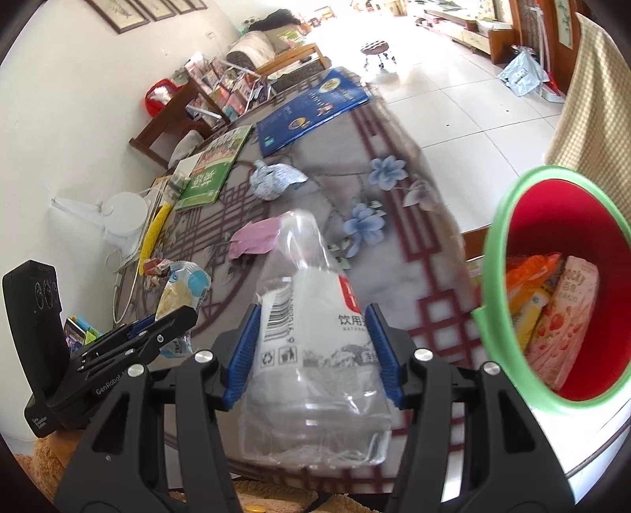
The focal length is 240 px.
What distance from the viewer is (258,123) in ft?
1.858

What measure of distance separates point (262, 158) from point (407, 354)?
49.5cm

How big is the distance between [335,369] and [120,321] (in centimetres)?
76.1

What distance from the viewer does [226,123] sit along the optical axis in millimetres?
1041

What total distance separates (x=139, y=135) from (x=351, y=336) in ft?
3.840

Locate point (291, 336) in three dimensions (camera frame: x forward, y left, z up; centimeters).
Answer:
(8.8, 0.9, -3.4)

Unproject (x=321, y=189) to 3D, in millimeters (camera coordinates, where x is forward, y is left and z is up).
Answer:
(365, -12, 89)

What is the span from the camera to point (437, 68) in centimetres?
152.9

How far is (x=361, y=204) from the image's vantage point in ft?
1.045

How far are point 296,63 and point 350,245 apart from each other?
2.249 meters

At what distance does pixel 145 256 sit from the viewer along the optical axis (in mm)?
549

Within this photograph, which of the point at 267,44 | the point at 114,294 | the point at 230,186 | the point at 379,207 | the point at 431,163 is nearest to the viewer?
the point at 379,207

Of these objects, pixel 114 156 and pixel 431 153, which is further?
pixel 431 153

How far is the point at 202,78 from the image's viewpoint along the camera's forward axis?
1187 millimetres

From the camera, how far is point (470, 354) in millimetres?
178

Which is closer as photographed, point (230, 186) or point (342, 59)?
point (230, 186)

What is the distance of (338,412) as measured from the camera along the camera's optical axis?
74 mm

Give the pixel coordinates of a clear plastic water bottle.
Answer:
(312, 339)
